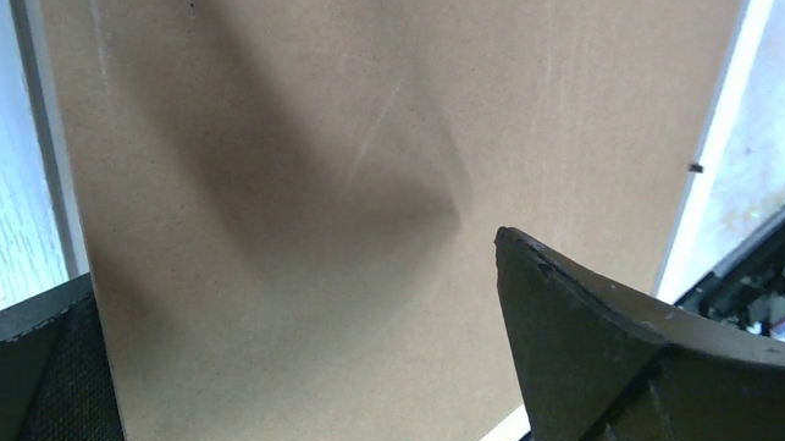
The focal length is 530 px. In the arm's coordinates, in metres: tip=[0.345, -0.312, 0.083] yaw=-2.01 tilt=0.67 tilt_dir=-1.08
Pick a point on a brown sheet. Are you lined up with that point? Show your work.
Brown sheet: at (383, 69)
Where the gripper would land, going straight down: (340, 241)
Offset right in the image ≈ 0.011 m
Offset up in the image ≈ 0.048 m
Image right, in the arm's axes = (cos(yaw), sin(yaw)) = (cos(-2.01), sin(-2.01)) = (-0.425, -0.905)
Image up, in the arm's axes = (-sin(yaw), cos(yaw)) = (0.905, -0.425)
Move = offset right × image right + offset up × image up = 0.011 × (-0.425, -0.905) + 0.048 × (0.905, -0.425) = (0.039, -0.030) m
Target = tip + move = (0.345, -0.312) + (0.039, -0.030) = (0.384, -0.342) m
Distance to move = √(0.039² + (-0.030)²) = 0.049 m
Lined up (within 0.02 m)? 0.049 ≥ 0.02, so no
